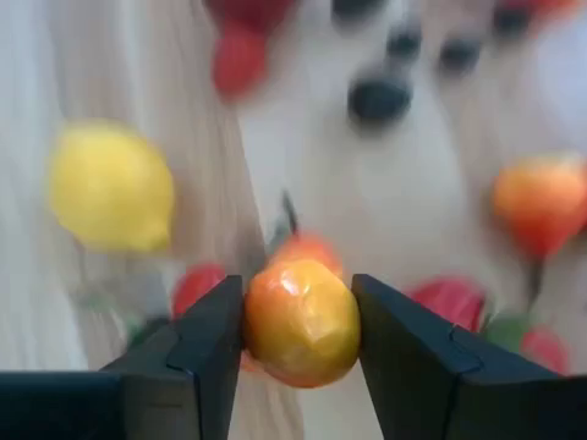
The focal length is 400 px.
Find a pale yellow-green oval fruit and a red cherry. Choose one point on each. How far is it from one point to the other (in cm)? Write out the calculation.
Pale yellow-green oval fruit: pixel (110, 176), depth ≈ 13.7 cm
Red cherry: pixel (203, 276), depth ≈ 14.5 cm
Difference across the image ≈ 4.7 cm
Depth difference = 14.5 - 13.7 = 0.8 cm
Straight-line distance = √(difference across the image² + depth difference²) = √(4.7² + 0.8²) = 4.8 cm
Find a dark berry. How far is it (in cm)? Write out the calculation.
Pixel: (379, 95)
Edges: (347, 102), (409, 102)
Span in pixels = 409 - 347 = 62 px
Real span ≈ 2.5 cm
Depth = focal length × real span / span in pixels = 400 × 2.5 / 62 = 16.1 cm
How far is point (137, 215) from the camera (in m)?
0.134
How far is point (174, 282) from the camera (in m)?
0.164
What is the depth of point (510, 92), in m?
0.175
